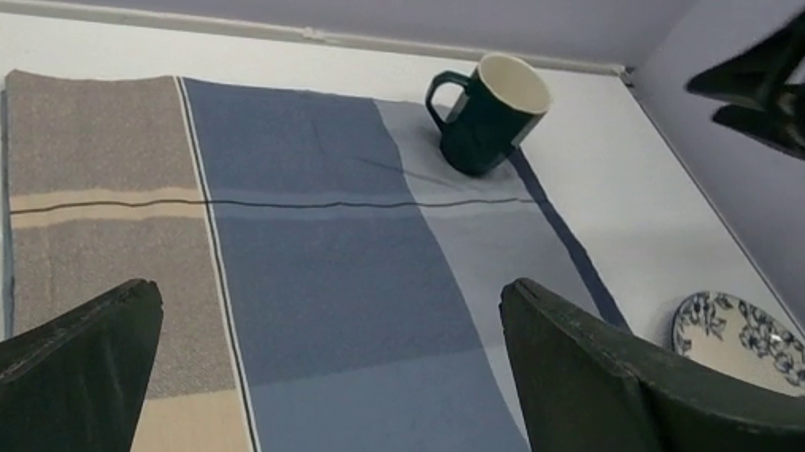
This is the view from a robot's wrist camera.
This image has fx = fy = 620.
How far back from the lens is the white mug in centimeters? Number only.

not found

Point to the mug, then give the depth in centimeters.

(485, 114), 60.0 centimeters

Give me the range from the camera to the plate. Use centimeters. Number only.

66.3

